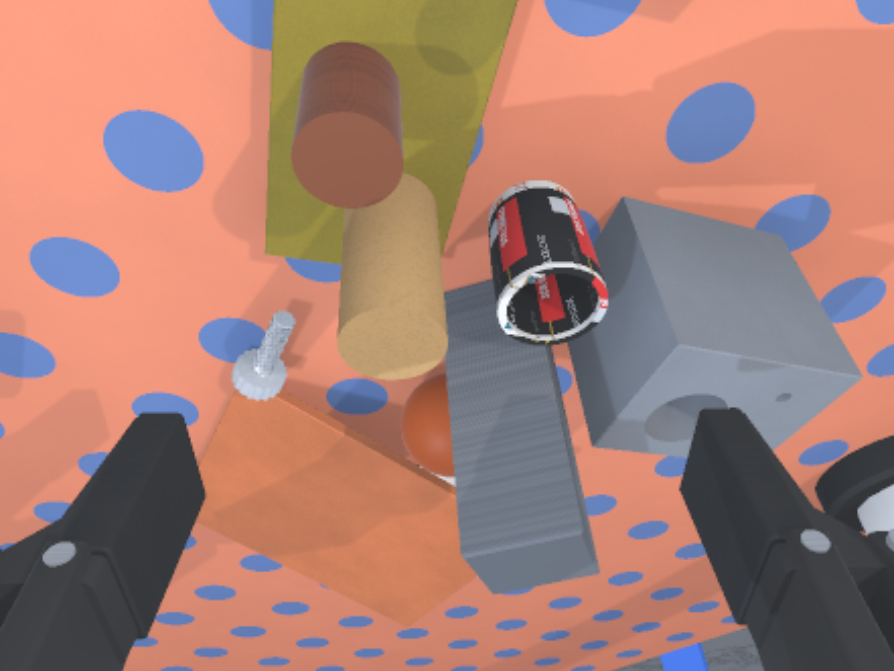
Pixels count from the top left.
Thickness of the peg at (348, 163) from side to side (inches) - 1.0 in
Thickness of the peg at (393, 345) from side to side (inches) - 1.1 in
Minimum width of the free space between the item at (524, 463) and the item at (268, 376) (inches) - 2.0 in
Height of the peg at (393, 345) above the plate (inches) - 2.1 in
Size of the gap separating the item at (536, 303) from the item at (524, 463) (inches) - 0.2 in
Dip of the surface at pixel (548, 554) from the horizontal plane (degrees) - 0°
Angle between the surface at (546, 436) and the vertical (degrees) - 0°
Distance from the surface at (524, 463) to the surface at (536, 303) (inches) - 2.1 in
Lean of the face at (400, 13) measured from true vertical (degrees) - 90°
